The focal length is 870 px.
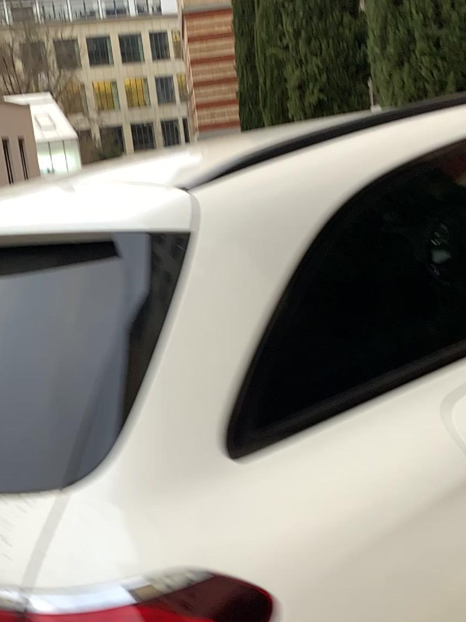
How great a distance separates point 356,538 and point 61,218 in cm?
63

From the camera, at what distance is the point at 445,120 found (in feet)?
5.61

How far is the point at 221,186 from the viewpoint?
1.37m

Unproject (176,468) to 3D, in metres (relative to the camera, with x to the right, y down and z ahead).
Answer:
(-0.07, 0.20, 1.10)

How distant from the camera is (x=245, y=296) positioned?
1.27m

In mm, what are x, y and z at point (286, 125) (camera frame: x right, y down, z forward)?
(110, -382, 1776)

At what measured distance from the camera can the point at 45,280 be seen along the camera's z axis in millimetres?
1288

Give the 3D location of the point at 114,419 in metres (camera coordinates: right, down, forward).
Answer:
(-0.15, 0.14, 1.11)

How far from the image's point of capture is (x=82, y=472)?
108cm

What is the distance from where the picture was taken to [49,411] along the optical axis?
1.14 meters

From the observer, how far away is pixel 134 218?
1.28 meters

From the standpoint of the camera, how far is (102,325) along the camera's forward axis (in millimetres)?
1200

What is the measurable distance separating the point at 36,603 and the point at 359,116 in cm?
109

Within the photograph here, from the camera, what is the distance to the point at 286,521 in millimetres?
1107
